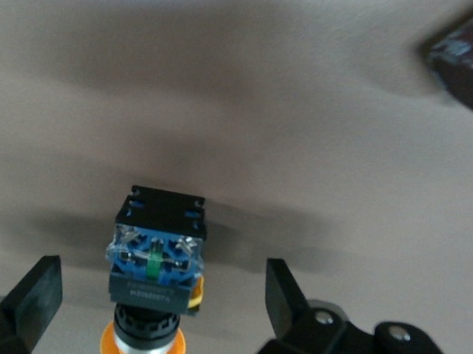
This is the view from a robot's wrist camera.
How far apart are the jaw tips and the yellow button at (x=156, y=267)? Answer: About 3.2 centimetres
